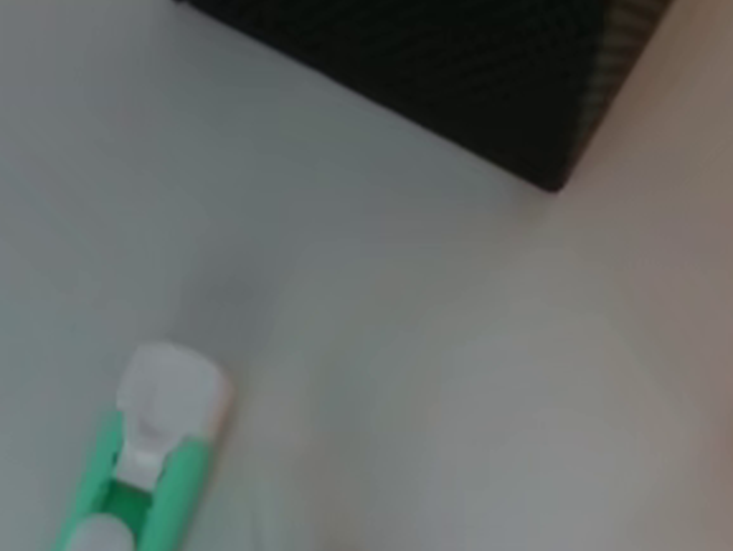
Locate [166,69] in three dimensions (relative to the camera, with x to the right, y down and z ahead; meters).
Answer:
(-0.032, -0.033, 0.247)

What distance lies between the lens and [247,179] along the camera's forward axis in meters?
0.240

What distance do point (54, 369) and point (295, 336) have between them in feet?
0.121

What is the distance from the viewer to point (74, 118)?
24.5cm

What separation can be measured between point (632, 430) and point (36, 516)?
0.088 metres

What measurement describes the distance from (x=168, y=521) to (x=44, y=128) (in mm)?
69

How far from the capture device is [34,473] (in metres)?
0.224

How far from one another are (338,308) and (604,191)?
45 mm

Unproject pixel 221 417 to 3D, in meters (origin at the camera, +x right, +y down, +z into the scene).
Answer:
(-0.021, 0.021, 0.225)

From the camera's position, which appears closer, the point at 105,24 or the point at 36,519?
the point at 36,519

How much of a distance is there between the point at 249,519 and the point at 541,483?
4.3 cm

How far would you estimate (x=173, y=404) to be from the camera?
0.727 feet

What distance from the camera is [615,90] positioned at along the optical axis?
0.235 m

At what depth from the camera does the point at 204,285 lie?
9.22 inches

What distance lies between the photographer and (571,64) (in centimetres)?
20.2

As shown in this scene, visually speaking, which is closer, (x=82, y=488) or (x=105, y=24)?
(x=82, y=488)

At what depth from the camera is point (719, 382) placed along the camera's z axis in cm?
22.8

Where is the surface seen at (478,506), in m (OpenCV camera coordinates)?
(0.016, 0.033, 0.222)

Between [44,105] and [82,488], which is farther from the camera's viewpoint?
[44,105]

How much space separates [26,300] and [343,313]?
0.049 m

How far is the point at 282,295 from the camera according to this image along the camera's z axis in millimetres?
233
